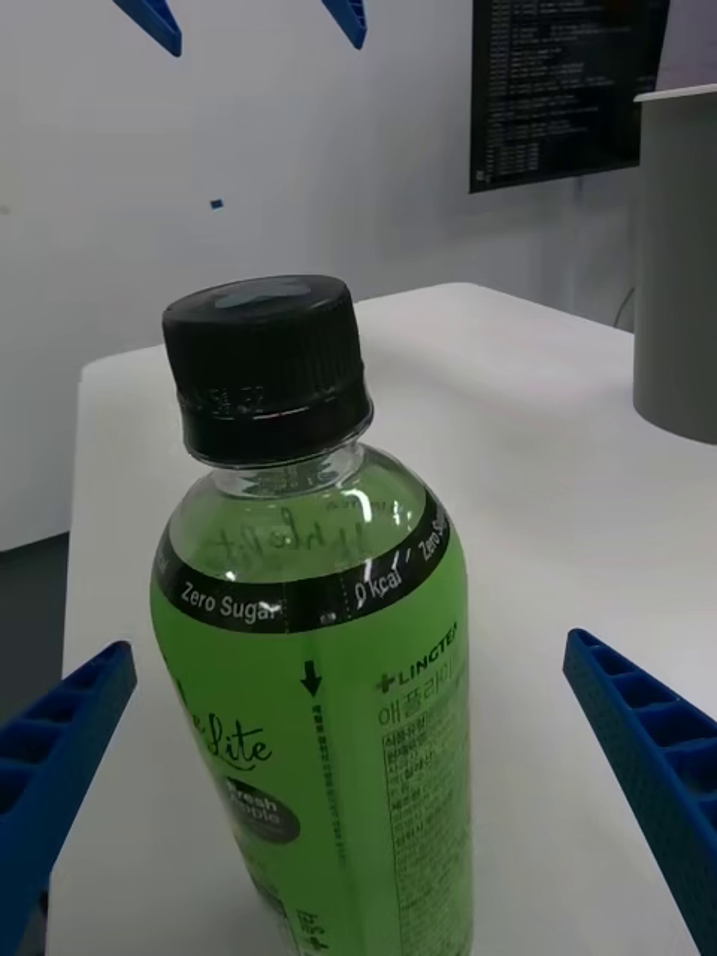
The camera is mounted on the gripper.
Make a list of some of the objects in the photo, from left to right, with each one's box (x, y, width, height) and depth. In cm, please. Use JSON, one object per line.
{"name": "green plastic bottle", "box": [151, 276, 321, 680], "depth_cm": 9.2}
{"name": "black monitor", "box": [471, 0, 246, 193], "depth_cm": 139.6}

